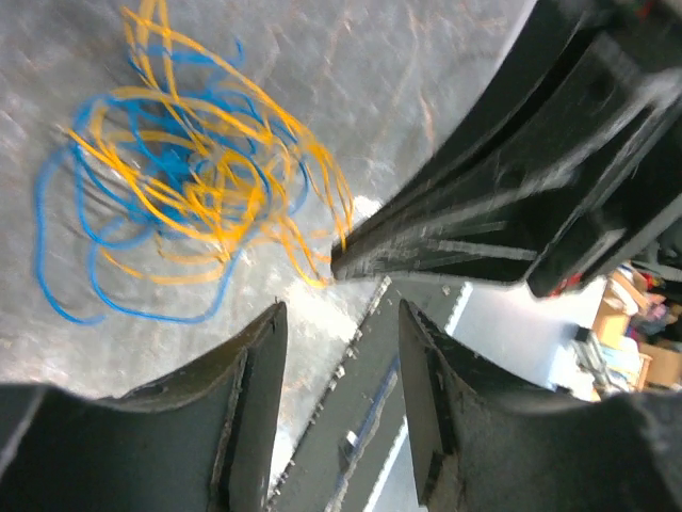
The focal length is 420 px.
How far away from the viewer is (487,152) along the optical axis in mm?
140

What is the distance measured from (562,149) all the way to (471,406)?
3.37 inches

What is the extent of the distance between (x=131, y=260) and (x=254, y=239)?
7.1 centimetres

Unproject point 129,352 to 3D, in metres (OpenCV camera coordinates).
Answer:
(-0.112, 0.049, 0.214)

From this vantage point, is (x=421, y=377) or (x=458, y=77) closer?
(x=421, y=377)

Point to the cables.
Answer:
(182, 181)

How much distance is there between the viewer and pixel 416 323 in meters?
0.118

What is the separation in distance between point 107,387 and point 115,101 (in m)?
0.140

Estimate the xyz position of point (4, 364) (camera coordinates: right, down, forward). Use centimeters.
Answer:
(-14.8, 4.6, 17.8)

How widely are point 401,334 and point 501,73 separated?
0.296 ft

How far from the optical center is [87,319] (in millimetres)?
198

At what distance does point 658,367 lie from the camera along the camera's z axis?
2776 mm

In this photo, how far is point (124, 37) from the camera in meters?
0.191

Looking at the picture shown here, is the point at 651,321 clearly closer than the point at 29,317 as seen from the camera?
No

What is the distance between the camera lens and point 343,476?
342 mm

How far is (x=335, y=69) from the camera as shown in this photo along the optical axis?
279 mm

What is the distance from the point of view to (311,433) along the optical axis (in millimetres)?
314
